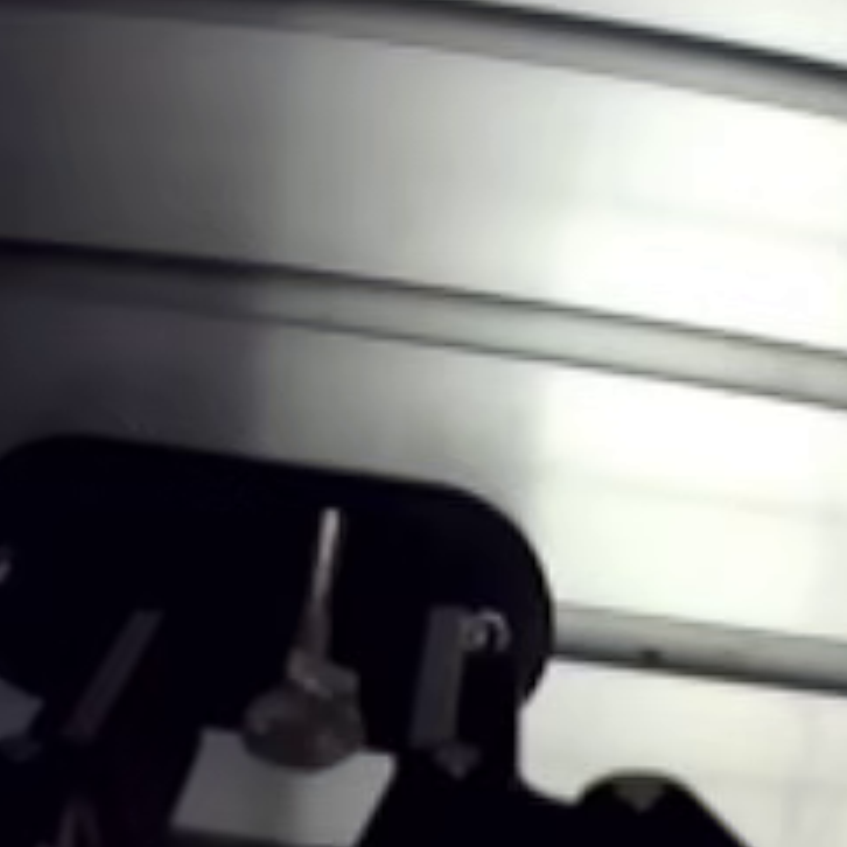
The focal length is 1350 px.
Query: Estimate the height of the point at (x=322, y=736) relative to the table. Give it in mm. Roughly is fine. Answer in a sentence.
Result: It's 52 millimeters up.
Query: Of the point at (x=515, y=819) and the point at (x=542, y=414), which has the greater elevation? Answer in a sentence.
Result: It's the point at (x=515, y=819).
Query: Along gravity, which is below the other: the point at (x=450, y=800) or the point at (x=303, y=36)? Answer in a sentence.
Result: The point at (x=303, y=36) is lower.
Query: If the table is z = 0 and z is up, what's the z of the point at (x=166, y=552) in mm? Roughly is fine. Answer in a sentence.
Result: Its height is 16 millimeters.
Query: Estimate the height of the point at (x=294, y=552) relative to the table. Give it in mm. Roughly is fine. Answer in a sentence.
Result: Its height is 16 millimeters.
